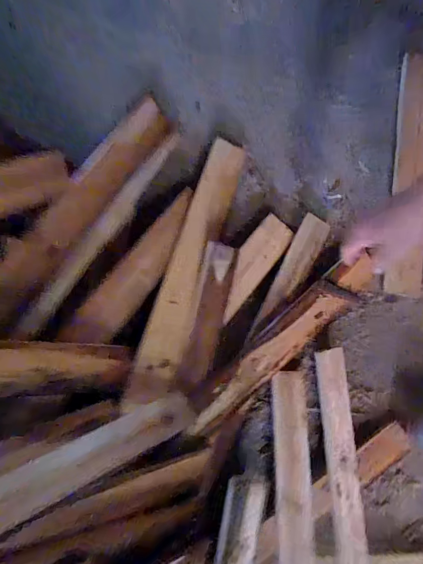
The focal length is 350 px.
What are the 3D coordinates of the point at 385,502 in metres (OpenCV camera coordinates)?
(0.279, 0.352, 0.557)

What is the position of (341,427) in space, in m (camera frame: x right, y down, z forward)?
(0.202, 0.226, 0.542)

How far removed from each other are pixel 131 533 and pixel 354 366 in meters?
0.423

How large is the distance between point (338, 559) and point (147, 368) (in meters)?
0.412

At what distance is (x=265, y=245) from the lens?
2.006 ft

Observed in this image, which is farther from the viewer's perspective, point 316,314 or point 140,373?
point 316,314

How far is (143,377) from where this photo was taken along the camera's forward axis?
1.621 feet

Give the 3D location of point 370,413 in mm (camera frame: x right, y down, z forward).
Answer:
(264, 218, 581)

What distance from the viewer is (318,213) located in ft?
2.133

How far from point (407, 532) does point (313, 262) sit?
45.3 cm

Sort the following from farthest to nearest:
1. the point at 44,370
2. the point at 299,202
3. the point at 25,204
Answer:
the point at 299,202 > the point at 25,204 > the point at 44,370

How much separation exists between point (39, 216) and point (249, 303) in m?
0.346

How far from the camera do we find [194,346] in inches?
21.08

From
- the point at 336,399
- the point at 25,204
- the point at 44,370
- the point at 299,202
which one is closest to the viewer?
the point at 44,370

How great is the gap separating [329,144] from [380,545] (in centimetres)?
70.1

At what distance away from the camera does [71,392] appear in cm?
43.4

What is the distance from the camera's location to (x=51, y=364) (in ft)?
1.406

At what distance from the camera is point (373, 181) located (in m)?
0.681

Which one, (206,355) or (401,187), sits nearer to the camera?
(206,355)

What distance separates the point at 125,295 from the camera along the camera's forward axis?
51.9 centimetres

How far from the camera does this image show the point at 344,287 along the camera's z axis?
592 millimetres

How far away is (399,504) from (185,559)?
0.357m

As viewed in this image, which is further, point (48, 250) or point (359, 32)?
point (359, 32)
